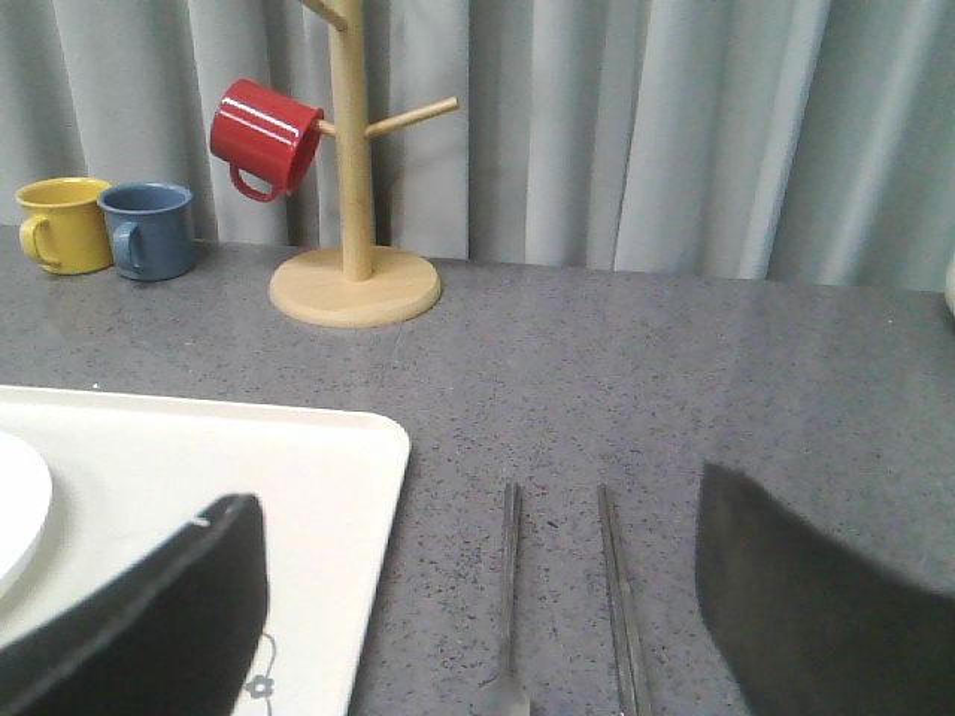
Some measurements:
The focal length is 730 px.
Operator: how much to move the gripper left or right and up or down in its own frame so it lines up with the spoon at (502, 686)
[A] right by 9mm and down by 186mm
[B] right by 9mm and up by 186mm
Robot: A
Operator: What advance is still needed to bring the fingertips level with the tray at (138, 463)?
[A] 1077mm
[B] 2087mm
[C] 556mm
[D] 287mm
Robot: D
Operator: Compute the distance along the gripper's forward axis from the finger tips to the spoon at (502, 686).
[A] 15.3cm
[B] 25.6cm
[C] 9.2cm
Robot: A
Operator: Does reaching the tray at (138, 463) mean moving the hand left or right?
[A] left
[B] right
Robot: A
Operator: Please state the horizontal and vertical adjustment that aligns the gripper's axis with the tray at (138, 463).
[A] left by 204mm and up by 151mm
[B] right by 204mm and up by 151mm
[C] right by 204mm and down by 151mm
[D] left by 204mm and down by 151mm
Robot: D
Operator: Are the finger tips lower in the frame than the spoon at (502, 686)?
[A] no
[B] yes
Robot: A
